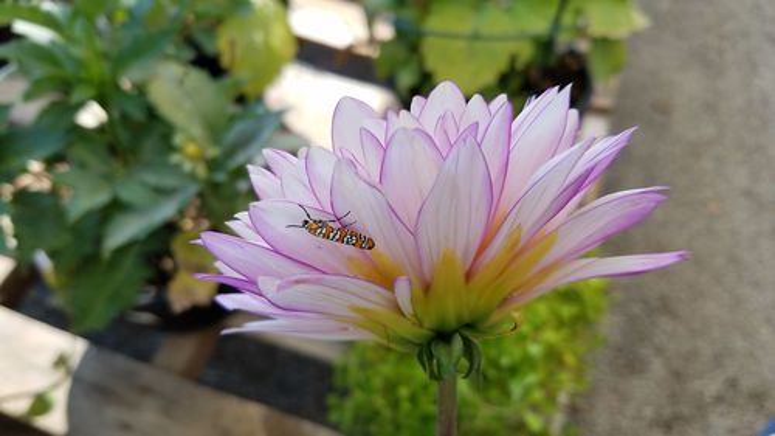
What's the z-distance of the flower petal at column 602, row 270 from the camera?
294 millimeters.
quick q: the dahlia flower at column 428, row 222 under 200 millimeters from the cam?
Nope
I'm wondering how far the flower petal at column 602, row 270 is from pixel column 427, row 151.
Looks like 50 millimeters.
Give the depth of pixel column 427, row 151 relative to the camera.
The camera is 283 millimeters from pixel column 427, row 151.
